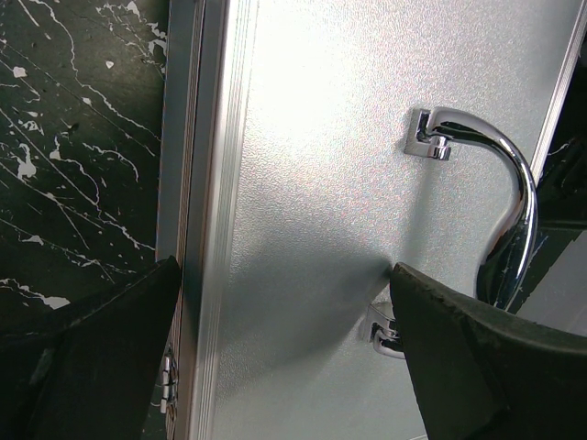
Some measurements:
the spot at [147, 385] depth value (metres):
0.117
the spot at [23, 132] depth value (metres):
0.215
the spot at [314, 266] depth value (metres):
0.132
the spot at [29, 214] depth value (metres):
0.228
the spot at [127, 231] depth value (metres):
0.256
the spot at [436, 117] depth value (metres):
0.129
true distance the spot at [366, 66] to the spot at [29, 214] (metres):
0.226
